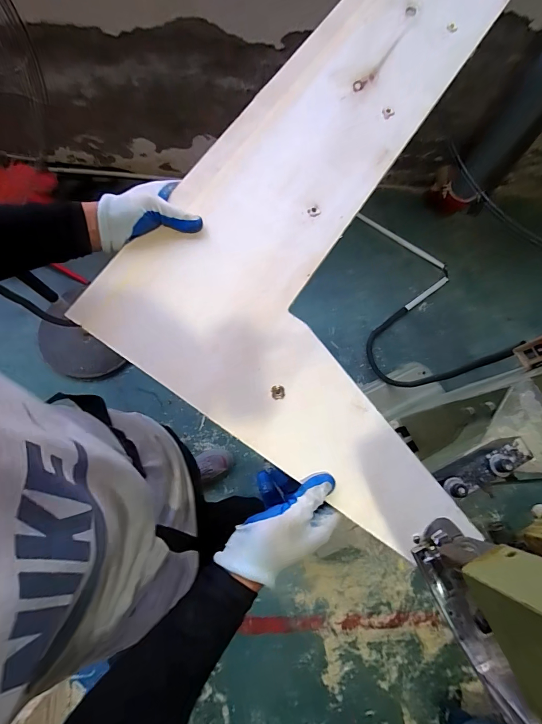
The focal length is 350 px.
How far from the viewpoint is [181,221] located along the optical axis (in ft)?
1.459

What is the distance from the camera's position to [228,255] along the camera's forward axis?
1.503ft

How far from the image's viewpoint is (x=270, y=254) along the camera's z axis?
1.490ft

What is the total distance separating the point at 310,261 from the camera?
446 mm

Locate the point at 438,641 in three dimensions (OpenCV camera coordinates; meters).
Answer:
(0.584, 0.962, 1.227)

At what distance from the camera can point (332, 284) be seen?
161.6cm

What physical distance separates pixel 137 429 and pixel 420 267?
4.792 ft

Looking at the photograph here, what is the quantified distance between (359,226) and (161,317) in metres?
1.390

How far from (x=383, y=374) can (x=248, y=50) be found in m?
1.292

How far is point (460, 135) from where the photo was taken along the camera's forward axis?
1440 mm

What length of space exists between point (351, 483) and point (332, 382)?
115mm

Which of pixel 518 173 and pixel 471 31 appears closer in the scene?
pixel 471 31

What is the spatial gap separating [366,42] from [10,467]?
699mm

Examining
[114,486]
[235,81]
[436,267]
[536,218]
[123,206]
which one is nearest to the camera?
[114,486]

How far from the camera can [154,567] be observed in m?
0.486

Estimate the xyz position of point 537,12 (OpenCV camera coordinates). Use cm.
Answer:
(83.8, -109.6, 102.5)

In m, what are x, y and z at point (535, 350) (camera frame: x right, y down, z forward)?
(0.510, -0.025, 0.652)

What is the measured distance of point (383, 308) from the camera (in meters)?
1.568

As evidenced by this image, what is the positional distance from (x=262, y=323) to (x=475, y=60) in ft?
4.726

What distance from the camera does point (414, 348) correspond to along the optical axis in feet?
4.989

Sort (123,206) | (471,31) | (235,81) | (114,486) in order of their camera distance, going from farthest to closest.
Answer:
(235,81) > (471,31) > (123,206) > (114,486)

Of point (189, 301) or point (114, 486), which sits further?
point (189, 301)

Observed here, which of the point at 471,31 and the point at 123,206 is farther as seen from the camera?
the point at 471,31
